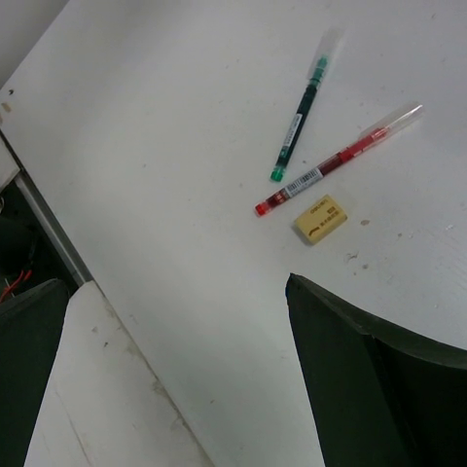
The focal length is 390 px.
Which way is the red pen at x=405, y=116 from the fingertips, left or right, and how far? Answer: 16.7 cm right.
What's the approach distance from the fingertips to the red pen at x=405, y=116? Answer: 16.9 cm.
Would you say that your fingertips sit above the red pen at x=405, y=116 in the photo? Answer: No.
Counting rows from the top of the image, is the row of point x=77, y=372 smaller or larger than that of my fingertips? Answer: Larger.
